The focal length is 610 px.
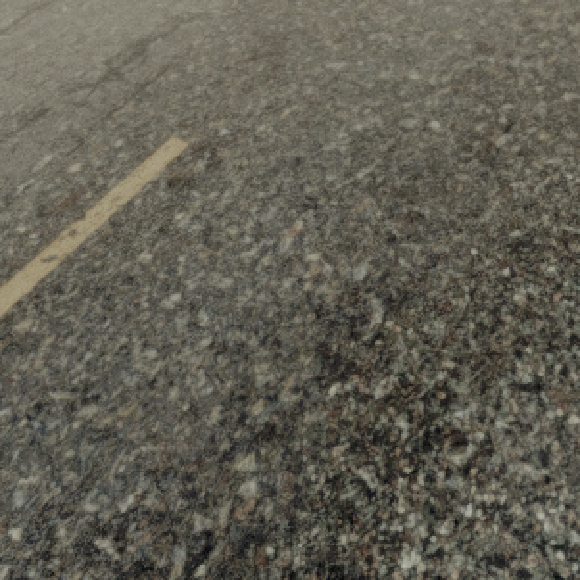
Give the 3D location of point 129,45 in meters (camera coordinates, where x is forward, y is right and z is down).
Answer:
(5.18, -1.33, -2.07)

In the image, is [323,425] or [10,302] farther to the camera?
[10,302]

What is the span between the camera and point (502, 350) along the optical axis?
2932 mm

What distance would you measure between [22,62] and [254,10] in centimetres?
202

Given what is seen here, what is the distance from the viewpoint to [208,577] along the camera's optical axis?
9.19 ft

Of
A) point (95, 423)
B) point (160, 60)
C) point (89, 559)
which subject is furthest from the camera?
point (160, 60)

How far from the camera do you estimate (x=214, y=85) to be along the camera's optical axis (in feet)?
15.0

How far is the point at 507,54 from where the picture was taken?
3.99m

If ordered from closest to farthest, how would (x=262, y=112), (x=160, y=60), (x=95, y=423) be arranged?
(x=95, y=423) → (x=262, y=112) → (x=160, y=60)

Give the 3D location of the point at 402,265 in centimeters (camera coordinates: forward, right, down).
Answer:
(331, 61, -14)

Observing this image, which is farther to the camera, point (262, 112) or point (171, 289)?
point (262, 112)

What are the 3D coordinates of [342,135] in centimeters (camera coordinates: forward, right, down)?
(394, 35, -102)

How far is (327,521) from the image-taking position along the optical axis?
9.11ft

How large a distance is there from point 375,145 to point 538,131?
41.2 inches

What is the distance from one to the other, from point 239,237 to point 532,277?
1.68 metres

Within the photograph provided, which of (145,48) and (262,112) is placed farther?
(145,48)

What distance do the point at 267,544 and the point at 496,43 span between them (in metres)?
3.44

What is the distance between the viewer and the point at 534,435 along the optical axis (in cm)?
271

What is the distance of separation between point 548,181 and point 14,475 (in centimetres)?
305

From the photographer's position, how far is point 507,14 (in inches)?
166

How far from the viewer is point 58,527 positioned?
3073 mm

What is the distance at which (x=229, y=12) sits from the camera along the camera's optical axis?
201 inches

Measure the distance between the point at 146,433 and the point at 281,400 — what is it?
0.63m
